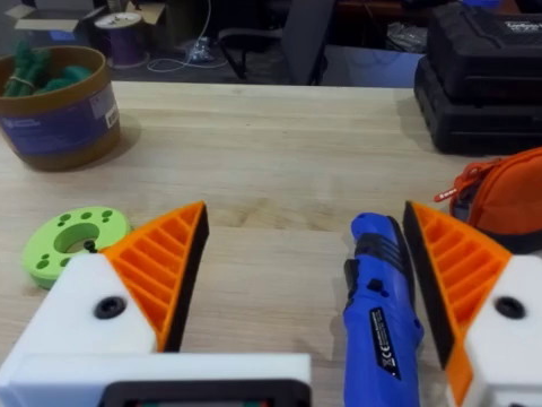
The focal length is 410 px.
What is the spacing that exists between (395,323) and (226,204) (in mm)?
223

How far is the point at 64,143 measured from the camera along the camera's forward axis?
1.533 ft

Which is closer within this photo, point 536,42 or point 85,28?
point 536,42

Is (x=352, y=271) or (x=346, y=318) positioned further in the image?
(x=352, y=271)

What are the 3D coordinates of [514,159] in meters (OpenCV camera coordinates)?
(0.199, -0.036, 0.322)

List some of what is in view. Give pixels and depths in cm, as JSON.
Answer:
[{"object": "screwdriver", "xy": [383, 305], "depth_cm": 28.2}]

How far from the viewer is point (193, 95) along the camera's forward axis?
2.046 ft

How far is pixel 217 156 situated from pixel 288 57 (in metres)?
1.01

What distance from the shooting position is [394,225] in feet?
1.15

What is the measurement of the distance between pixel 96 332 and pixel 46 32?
11.027 ft

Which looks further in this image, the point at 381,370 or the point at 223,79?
the point at 223,79

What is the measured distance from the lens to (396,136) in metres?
0.51

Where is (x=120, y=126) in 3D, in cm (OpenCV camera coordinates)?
(-19.9, -10.3, 56.7)

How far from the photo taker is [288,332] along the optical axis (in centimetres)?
31.8

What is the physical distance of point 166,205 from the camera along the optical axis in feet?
1.45

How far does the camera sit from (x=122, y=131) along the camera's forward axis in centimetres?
55.6

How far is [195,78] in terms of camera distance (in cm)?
270.0

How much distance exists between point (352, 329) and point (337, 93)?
41.9 cm
